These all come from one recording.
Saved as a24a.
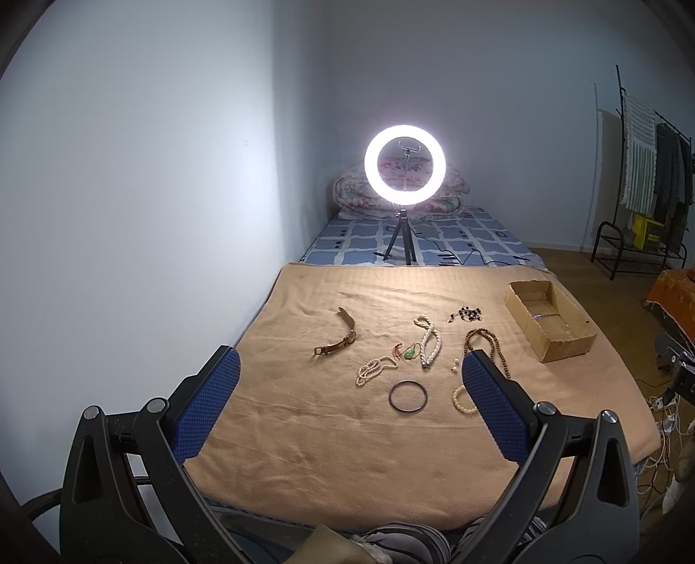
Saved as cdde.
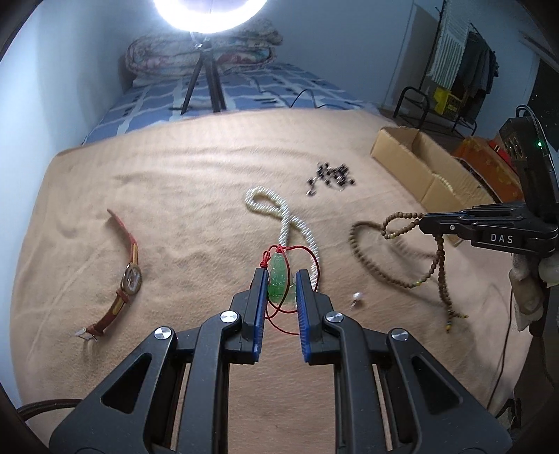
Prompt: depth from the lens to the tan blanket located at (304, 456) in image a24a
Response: 13.4 inches.

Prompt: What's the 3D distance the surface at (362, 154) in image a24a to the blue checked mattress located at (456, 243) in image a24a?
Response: 39.3 inches.

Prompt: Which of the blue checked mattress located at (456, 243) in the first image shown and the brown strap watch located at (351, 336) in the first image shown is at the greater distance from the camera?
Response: The blue checked mattress.

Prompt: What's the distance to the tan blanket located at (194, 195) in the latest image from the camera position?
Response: 10.5 inches.

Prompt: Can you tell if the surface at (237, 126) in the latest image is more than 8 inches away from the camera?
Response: Yes.

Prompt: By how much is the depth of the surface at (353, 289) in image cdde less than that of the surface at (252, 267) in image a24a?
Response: 18.6 inches.

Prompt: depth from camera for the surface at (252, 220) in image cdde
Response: 9.9 inches.

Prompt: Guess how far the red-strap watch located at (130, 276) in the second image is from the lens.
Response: 6.7 inches.

